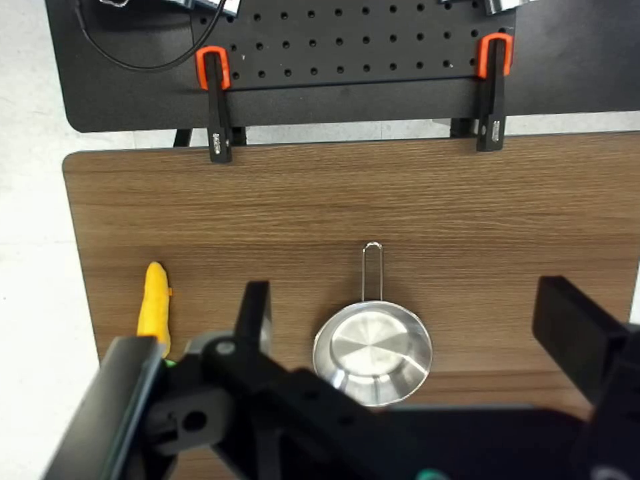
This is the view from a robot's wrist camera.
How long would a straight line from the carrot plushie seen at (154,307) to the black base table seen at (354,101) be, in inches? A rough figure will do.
12 in.
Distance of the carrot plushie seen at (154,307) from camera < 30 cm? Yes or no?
No.
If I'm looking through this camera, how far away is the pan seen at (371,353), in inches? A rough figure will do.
23 in.
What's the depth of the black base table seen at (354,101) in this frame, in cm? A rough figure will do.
48 cm.
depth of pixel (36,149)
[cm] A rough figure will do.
120 cm.
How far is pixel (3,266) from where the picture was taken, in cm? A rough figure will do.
131 cm.
